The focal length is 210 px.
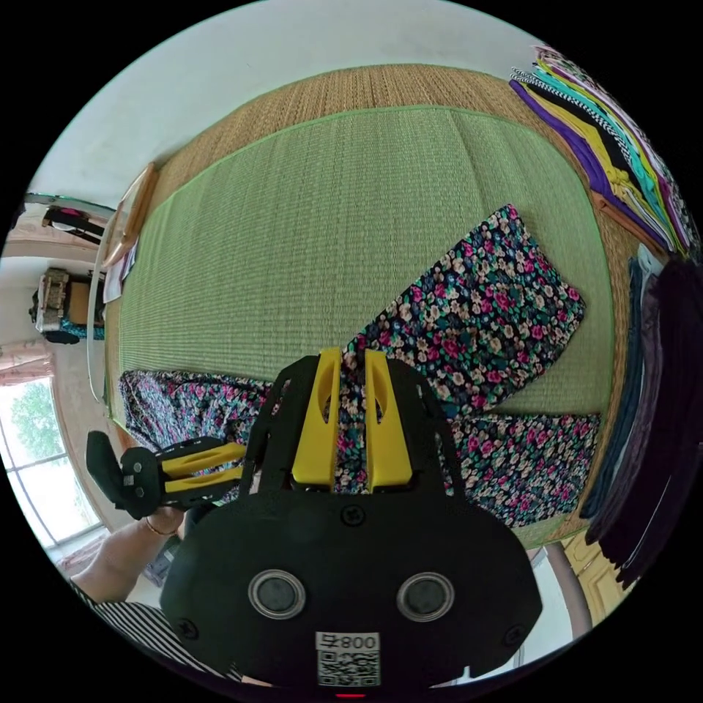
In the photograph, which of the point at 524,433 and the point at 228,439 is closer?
the point at 524,433

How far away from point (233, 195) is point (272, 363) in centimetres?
41.8

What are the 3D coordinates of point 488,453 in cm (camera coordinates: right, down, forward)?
(21.0, 14.5, 25.6)

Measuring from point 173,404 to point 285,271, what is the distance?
0.419 meters

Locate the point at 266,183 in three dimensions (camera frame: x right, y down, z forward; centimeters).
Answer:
(-18.5, -37.6, 32.1)

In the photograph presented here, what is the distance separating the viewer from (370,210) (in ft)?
0.920

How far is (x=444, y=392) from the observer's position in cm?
25.9

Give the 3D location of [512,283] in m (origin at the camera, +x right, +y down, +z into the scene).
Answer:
(0.232, -0.110, 0.232)

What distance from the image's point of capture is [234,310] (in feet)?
1.167

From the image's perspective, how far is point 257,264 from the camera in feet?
1.106

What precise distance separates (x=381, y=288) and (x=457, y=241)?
138 mm

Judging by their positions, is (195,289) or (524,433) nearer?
(524,433)

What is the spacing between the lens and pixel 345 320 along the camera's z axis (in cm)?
30.4

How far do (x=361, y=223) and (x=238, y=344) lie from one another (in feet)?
1.008

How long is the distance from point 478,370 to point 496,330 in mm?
63

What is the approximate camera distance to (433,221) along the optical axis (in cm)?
25.9

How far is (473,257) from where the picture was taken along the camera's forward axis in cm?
24.4

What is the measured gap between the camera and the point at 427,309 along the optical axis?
273 millimetres

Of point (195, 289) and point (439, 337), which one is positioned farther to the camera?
point (195, 289)

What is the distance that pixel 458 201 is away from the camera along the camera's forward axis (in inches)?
9.62

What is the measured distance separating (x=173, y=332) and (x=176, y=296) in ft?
0.311
